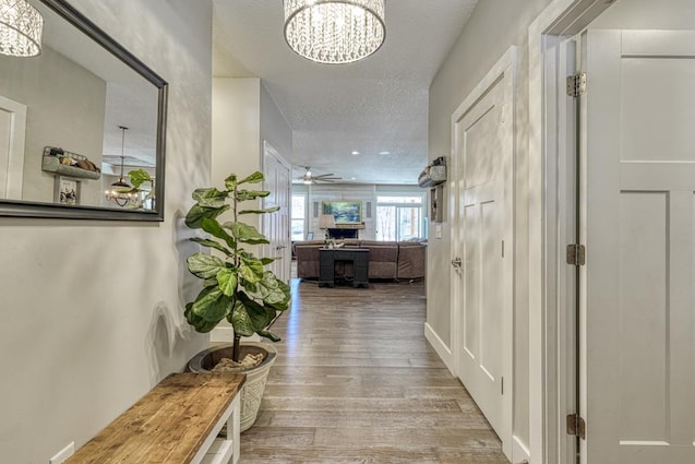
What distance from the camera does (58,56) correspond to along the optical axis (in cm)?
98

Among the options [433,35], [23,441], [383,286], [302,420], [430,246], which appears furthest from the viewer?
[383,286]

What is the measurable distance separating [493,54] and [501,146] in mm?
568

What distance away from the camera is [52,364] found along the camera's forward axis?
3.18ft

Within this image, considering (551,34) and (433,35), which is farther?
(433,35)

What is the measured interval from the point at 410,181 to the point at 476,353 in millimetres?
8553

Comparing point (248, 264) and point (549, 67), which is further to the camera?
point (248, 264)

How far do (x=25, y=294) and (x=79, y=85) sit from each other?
0.69 m

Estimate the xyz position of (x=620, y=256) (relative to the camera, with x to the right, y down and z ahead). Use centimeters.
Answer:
(110, 10, 126)

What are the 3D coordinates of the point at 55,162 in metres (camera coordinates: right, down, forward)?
(-0.90, -0.22, 0.97)

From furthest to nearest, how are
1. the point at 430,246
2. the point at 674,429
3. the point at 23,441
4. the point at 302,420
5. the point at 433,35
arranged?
the point at 430,246 → the point at 433,35 → the point at 302,420 → the point at 674,429 → the point at 23,441

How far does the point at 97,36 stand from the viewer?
44.6 inches

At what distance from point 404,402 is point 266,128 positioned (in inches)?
115

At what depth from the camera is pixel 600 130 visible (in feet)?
4.11

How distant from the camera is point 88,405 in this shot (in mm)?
1110

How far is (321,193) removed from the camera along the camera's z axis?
1075 cm

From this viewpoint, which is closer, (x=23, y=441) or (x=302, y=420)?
(x=23, y=441)

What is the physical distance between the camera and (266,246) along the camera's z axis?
352cm

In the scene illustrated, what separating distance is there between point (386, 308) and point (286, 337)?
1715 mm

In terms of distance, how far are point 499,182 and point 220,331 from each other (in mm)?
2771

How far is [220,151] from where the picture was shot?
3.16 meters

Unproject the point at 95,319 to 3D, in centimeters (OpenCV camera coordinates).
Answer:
(-92, 32, 114)

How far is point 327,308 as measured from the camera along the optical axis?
175 inches
